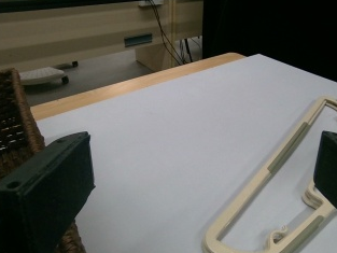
### Say the depth of the point at [86, 46].
1428 mm.

### In three-dimensional space, how far apart are the point at [287, 159] and the point at [86, 46]?
1383 mm.

### camera to the point at [44, 123] distance pls
418 mm.

### depth of the point at [329, 230]
248 mm.

